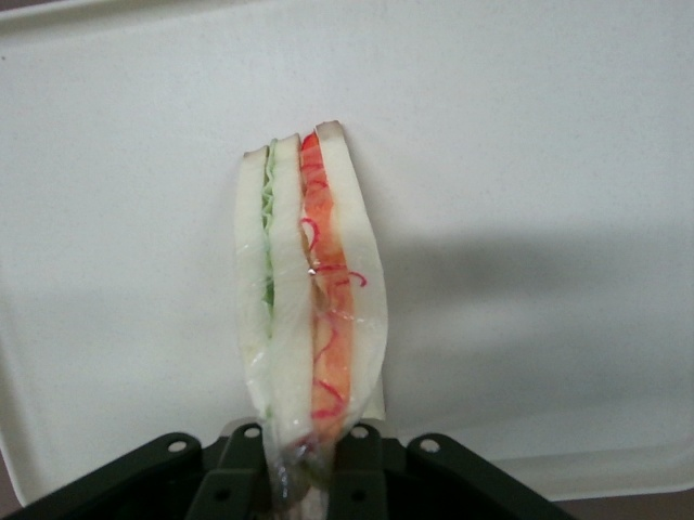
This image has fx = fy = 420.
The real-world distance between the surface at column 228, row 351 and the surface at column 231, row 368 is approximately 1.0 cm.
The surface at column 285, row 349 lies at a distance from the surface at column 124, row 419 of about 16.1 cm.
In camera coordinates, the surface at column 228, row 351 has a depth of 21.9 cm.
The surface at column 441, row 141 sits 19.3 cm from the camera.
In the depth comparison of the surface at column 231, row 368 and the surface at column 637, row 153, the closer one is the surface at column 637, row 153.
